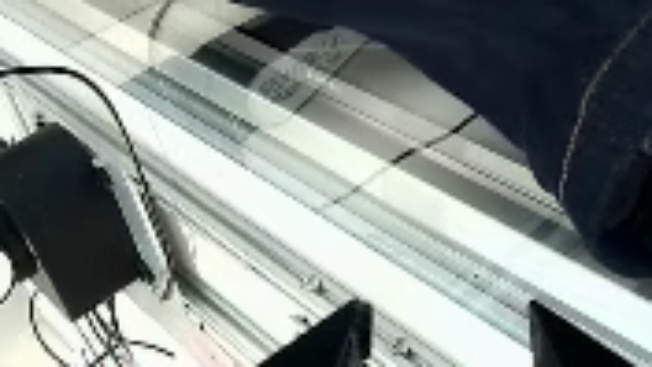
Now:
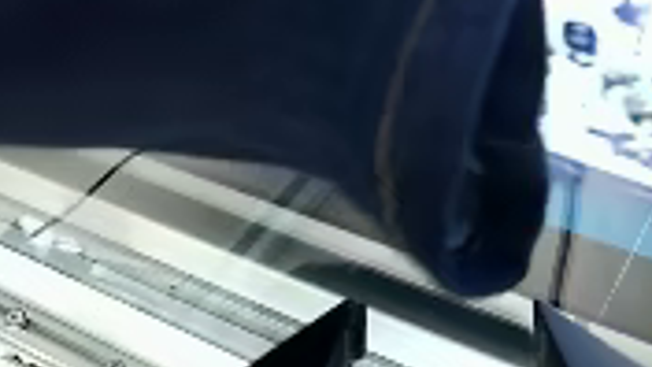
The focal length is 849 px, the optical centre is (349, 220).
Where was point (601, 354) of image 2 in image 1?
on the gripper
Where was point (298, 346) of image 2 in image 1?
on the gripper
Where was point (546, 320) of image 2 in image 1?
on the gripper
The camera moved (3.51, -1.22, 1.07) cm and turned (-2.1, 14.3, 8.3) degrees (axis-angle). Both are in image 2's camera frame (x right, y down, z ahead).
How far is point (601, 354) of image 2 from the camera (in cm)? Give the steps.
Match in image 1: it moves with the camera, so can't triangulate
Depth ≈ 13.7 cm
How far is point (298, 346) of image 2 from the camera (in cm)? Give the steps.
Match in image 1: it moves with the camera, so can't triangulate
Depth ≈ 14.0 cm
